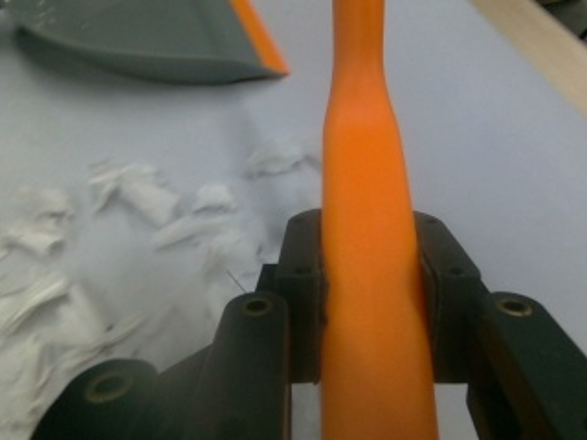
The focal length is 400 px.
Q1. How far into the scene is pixel (x=338, y=257), counting from the camera (cm)? Digits only.
A1. 8.5

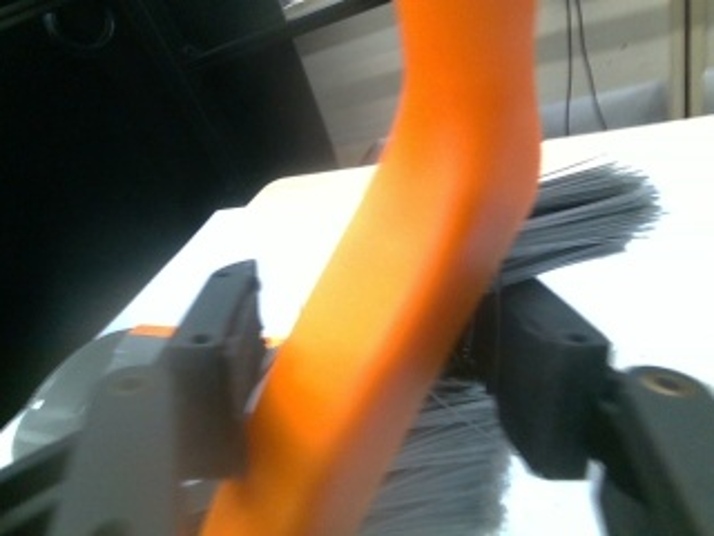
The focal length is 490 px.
Q2. How far into the scene is pixel (x=123, y=88), counting from the camera (cm)? Digits only.
A2. 118.1

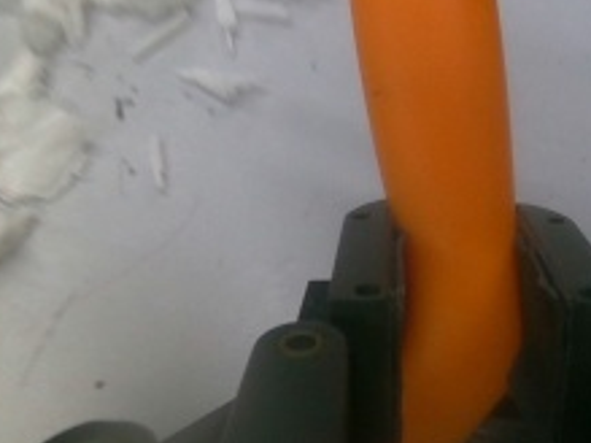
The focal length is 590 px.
Q3. How far into the scene is pixel (x=538, y=203), counting from the camera (cm)? Digits only.
A3. 16.2

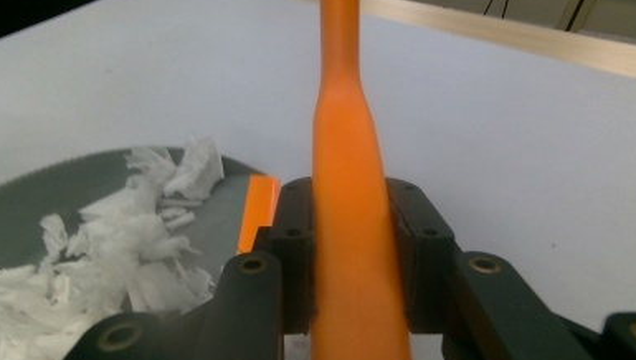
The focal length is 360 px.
Q4. How far into the scene is pixel (x=496, y=276), counting from the camera (cm)? Digits only.
A4. 6.6

